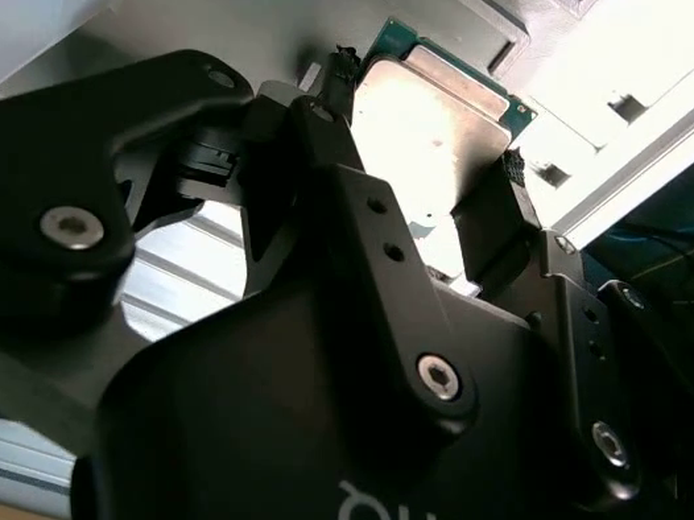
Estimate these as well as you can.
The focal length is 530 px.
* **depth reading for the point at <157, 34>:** 19.4 centimeters
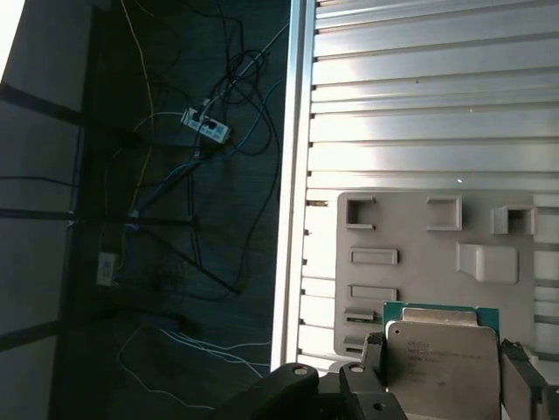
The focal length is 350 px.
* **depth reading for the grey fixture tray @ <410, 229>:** 35.0 centimeters
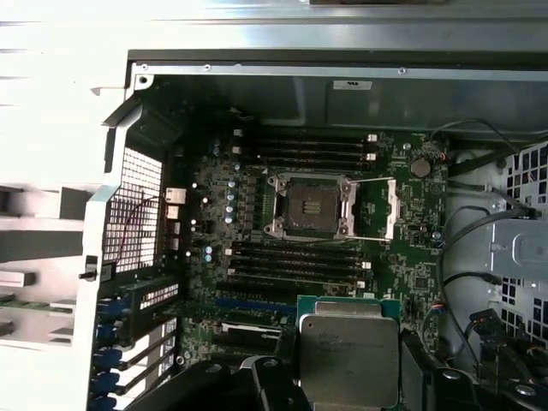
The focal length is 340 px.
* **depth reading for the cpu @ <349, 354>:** 14.6 centimeters
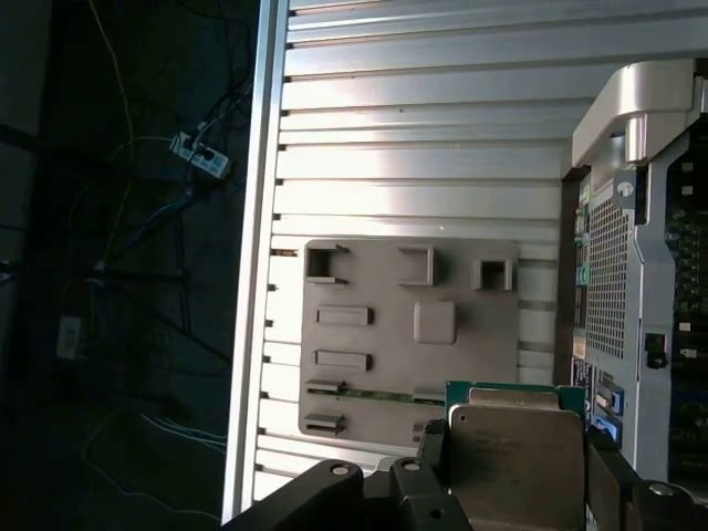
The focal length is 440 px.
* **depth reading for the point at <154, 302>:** 144.9 centimeters
